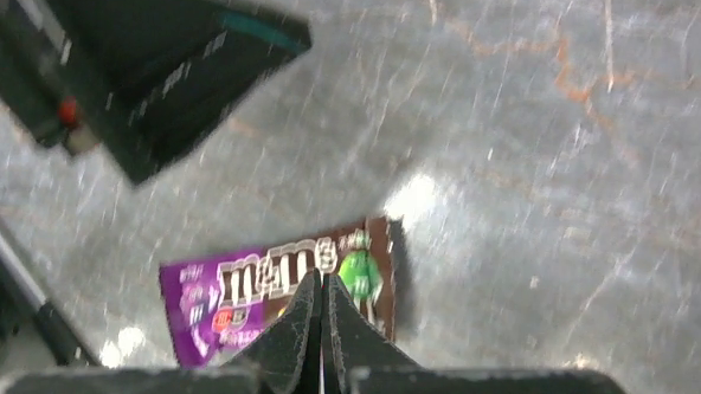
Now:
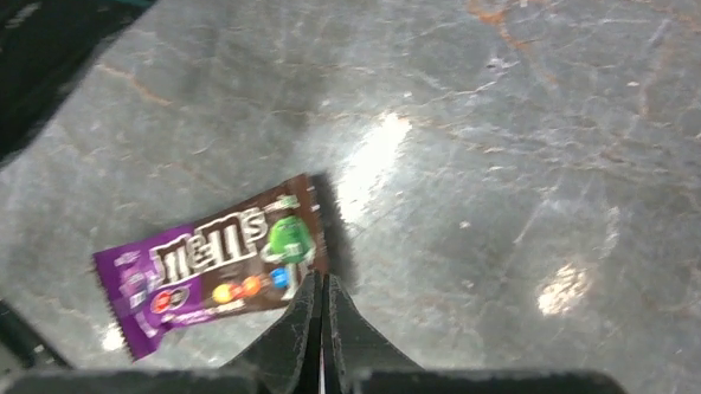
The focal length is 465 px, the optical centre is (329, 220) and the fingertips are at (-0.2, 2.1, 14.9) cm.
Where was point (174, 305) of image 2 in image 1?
[233, 325]
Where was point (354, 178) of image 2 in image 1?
[428, 225]
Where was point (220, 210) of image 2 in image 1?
[291, 239]
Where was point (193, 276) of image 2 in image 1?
[256, 298]
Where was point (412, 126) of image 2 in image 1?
[491, 183]
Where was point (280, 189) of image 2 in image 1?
[355, 226]
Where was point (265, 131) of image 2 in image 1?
[346, 171]
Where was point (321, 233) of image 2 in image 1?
[392, 275]
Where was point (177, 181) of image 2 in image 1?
[249, 207]
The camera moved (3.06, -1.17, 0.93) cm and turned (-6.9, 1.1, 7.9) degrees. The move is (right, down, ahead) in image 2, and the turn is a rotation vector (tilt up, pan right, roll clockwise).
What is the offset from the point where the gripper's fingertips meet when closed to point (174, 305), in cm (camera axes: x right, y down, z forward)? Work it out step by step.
Same point in image 1: (233, 325)
Lens distortion: small
Without the rotation = (233, 325) rotated by (6.9, -1.1, -7.9) degrees = (237, 280)
Disparity in x = 237 - 174 = 63 px
Pixels from centre = 237 - 329 = -92 px
Depth = (focal length × move right - pixels from centre × move ahead) / disparity = (465 × 3.06 - (-92) × 0.93) / 63 = (1422.9 - (-85.56)) / 63 = 1508.46 / 63 = 23.9 cm
Right of the camera = (x - centre x) × depth / focal length = (174 - 329) × 23.9 / 465 = -8.0 cm
Down from the camera = (y - centre y) × depth / focal length = (305 - 220) × 23.9 / 465 = 4.4 cm
Offset = (right, down, depth) - fingertips = (-8.0, 4.4, 23.9) - (-0.2, 2.1, 14.9) = (-7.8, 2.3, 9.0) cm
Between the fingers? no
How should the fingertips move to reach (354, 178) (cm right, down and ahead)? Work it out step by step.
Same point in image 1: (428, 225)
Lens distortion: small
Without the rotation = (428, 225) rotated by (6.9, -1.1, -7.9) degrees = (415, 156)
Disparity in x = 415 - 354 = 61 px
Pixels from centre = 415 - 329 = 86 px
Depth = (focal length × move right - pixels from centre × move ahead) / disparity = (465 × 3.06 - 86 × 0.93) / 61 = (1422.9 - 79.98) / 61 = 1342.92 / 61 = 22.0 cm
Right of the camera = (x - centre x) × depth / focal length = (354 - 329) × 22.0 / 465 = 1.2 cm
Down from the camera = (y - centre y) × depth / focal length = (178 - 220) × 22.0 / 465 = -2.0 cm
Offset = (right, down, depth) - fingertips = (1.2, -2.0, 22.0) - (-0.2, 2.1, 14.9) = (1.4, -4.1, 7.1) cm
Between the fingers? no
